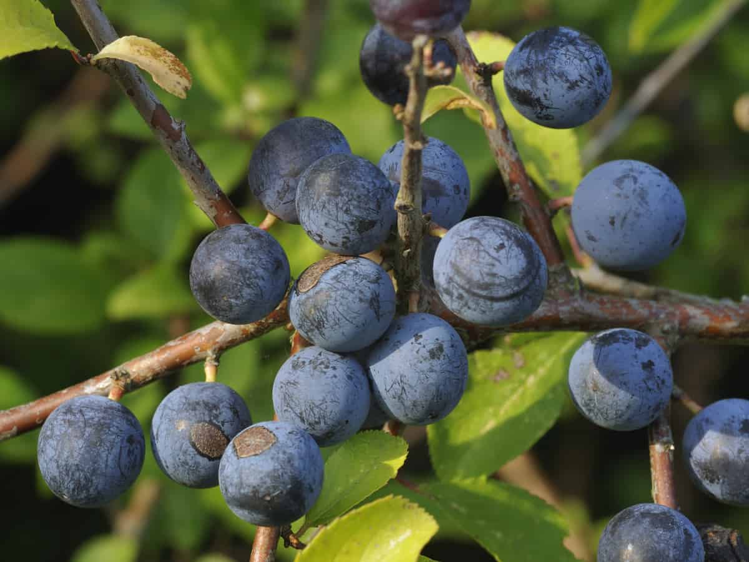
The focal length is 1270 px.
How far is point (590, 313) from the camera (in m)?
0.157
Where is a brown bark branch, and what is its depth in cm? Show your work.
Position in the image: (507, 153)
Edges: (455, 29), (557, 265)
Apparent size = sqrt((557 - 455)^2 + (265 - 29)^2) = 257 px
Actual size: about 3.2 cm
Depth = focal length * actual size / apparent size = 1270 * 3.2 / 257 = 15.8 cm
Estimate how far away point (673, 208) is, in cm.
15.1
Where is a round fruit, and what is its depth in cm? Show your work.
Position in the image: (489, 272)
Edges: (439, 242), (540, 302)
Apparent size = sqrt((540 - 439)^2 + (302 - 242)^2) = 117 px
Actual size: about 1.3 cm
Depth = focal length * actual size / apparent size = 1270 * 1.3 / 117 = 14.1 cm
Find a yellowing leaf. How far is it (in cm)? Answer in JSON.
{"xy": [150, 62], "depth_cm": 13.2}
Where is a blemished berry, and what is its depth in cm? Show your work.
Position in the image: (628, 216)
Edges: (577, 190), (681, 240)
Apparent size = sqrt((681 - 577)^2 + (240 - 190)^2) = 115 px
Actual size: about 1.4 cm
Depth = focal length * actual size / apparent size = 1270 * 1.4 / 115 = 15.5 cm
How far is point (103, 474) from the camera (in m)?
0.140
